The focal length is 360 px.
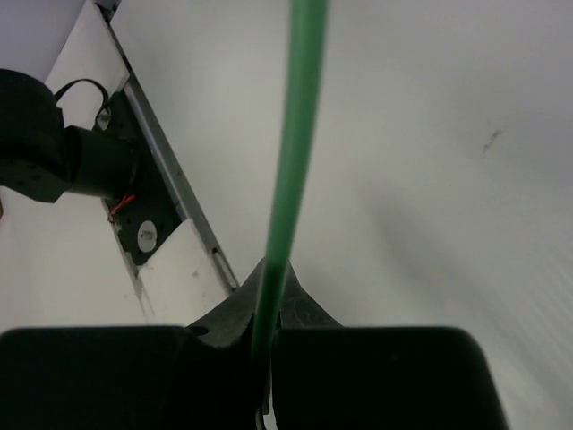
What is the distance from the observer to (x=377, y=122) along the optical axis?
0.695ft

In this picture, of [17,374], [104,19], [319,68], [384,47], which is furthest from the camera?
[104,19]

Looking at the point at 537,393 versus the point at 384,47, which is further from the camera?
the point at 384,47

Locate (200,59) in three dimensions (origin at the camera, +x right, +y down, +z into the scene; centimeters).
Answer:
(-8.0, -14.5, 32.3)

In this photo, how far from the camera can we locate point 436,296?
182 millimetres

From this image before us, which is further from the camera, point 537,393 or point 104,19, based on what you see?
point 104,19

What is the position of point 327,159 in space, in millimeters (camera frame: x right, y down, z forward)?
(25, -38, 231)

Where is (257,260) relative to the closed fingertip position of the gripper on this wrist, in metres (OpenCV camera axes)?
(-0.017, 0.012, 0.109)

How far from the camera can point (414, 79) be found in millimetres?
201

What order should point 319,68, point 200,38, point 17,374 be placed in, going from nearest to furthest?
point 17,374, point 319,68, point 200,38

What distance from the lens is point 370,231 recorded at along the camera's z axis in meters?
0.21

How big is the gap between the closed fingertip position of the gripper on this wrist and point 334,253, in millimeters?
79

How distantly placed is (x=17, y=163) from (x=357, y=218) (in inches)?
9.83

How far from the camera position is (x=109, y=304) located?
1.221 ft

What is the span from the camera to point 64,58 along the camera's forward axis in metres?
0.50

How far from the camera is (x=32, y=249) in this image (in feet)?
1.73

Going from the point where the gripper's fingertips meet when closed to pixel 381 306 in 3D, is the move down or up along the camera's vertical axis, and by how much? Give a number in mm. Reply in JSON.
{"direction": "down", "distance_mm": 31}

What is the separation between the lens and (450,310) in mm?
177

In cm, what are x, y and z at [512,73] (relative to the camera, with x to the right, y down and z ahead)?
(10.9, -7.0, 17.1)

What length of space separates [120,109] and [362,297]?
32.8cm

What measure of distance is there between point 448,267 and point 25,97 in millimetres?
313

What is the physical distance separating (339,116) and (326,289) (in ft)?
0.36

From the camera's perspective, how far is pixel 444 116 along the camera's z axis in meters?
0.19

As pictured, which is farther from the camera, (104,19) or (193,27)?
(104,19)

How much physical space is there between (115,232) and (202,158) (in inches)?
5.70

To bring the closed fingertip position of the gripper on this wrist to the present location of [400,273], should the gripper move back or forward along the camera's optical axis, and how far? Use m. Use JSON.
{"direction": "forward", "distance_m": 0.045}

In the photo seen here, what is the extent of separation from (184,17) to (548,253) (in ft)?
1.18
